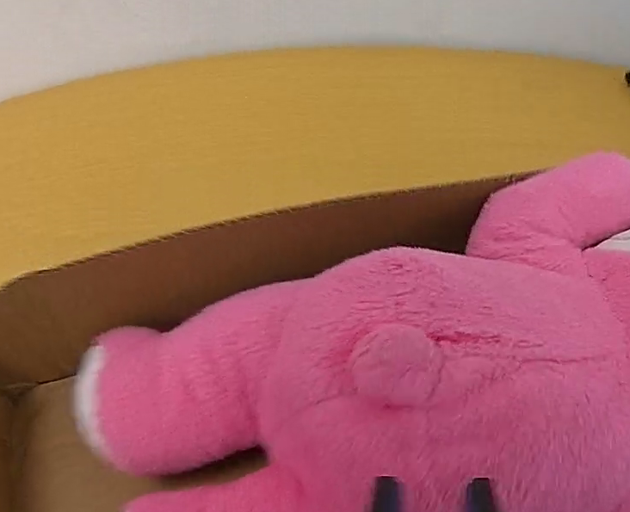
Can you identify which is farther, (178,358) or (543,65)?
(543,65)

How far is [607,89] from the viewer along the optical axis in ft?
1.842

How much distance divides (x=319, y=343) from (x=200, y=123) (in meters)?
0.319

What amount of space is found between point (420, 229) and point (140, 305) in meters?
0.143

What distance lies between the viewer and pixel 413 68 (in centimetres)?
53.8

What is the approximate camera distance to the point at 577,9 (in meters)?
0.572

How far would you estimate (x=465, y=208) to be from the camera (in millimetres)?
269

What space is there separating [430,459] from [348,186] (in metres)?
0.255

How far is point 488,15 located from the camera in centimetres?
57.8

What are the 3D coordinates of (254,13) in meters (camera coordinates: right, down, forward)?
(-0.078, -0.271, 0.546)

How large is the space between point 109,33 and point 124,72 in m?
0.053

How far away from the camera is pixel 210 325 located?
22.3 cm

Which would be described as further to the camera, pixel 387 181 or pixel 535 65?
pixel 535 65

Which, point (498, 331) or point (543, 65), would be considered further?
point (543, 65)

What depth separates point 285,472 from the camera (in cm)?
18.8

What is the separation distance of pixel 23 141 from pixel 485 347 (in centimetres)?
46.7

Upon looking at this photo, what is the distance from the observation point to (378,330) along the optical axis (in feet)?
0.583

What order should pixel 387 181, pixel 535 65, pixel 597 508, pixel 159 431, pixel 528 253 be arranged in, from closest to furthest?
pixel 597 508
pixel 159 431
pixel 528 253
pixel 387 181
pixel 535 65

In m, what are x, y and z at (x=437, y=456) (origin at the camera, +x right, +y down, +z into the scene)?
(0.040, 0.067, 0.163)

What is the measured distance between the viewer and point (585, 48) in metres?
0.619

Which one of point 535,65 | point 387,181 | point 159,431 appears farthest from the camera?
point 535,65

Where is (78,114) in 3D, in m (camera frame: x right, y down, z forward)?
(-0.237, -0.146, 0.476)

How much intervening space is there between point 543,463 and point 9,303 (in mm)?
237
